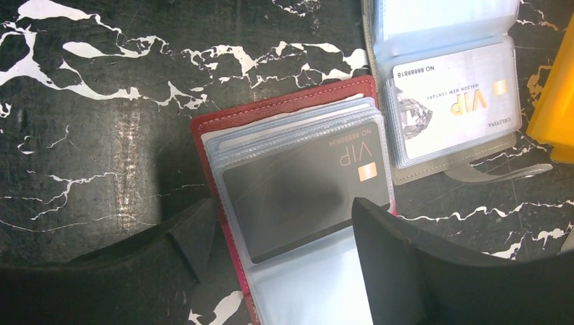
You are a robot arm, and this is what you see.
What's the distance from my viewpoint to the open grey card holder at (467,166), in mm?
Roughly 201 mm.
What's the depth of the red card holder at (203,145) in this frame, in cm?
Roughly 14.9 cm.
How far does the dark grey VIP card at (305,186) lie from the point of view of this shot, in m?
Roughly 0.154 m.
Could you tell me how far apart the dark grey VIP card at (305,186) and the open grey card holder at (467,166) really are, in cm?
Roughly 12.4 cm.
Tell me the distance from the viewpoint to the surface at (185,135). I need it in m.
Roughly 0.148 m.
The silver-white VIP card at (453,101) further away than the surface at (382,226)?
Yes.
